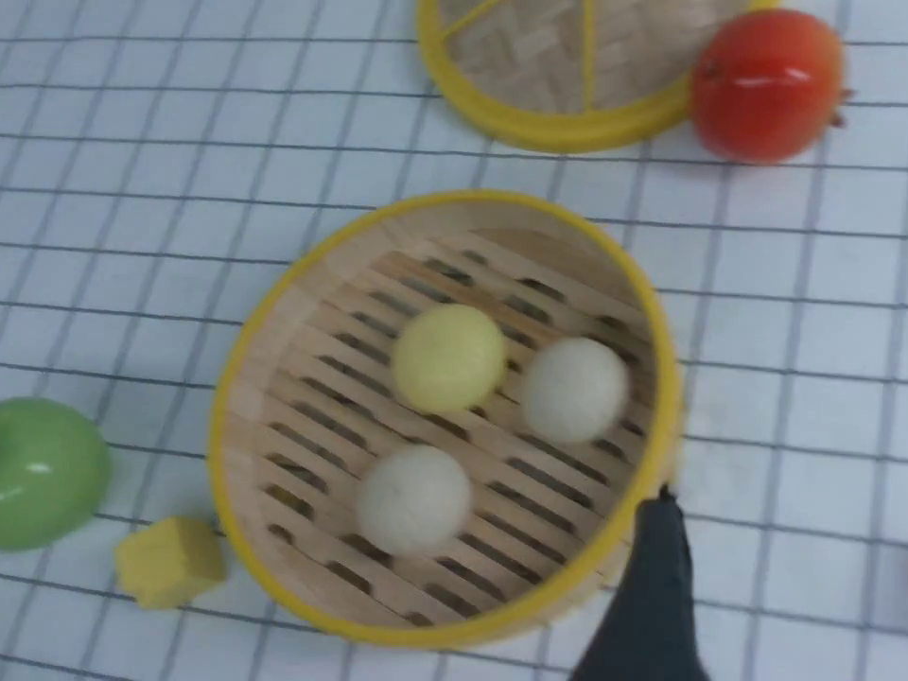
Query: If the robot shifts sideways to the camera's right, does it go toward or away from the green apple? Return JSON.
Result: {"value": "away from"}
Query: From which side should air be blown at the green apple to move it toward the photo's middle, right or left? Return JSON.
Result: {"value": "left"}
